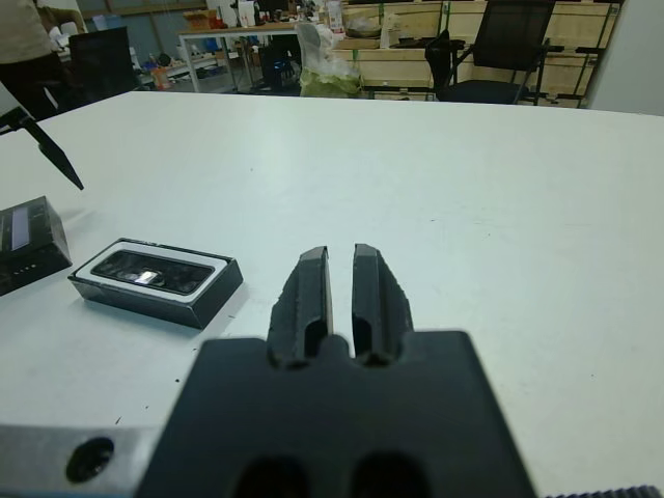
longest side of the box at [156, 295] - 108 mm
